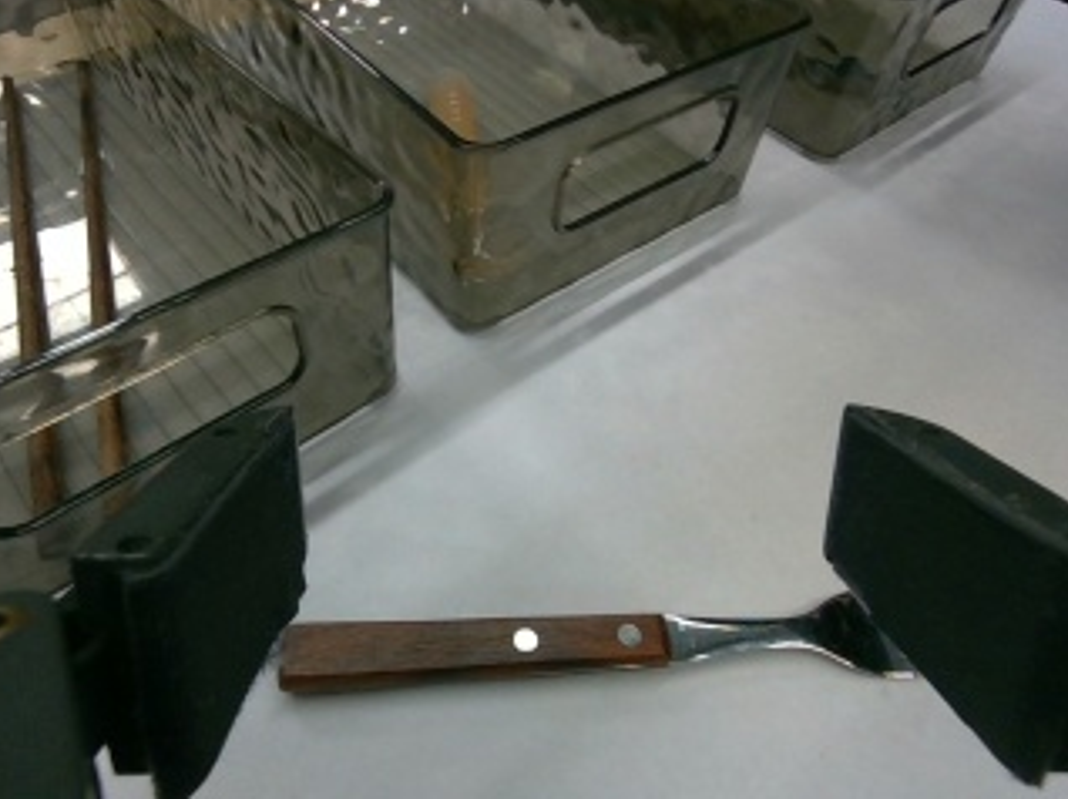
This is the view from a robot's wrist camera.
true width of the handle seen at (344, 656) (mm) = 14
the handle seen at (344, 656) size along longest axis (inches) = 3.8
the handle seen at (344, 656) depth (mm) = 181
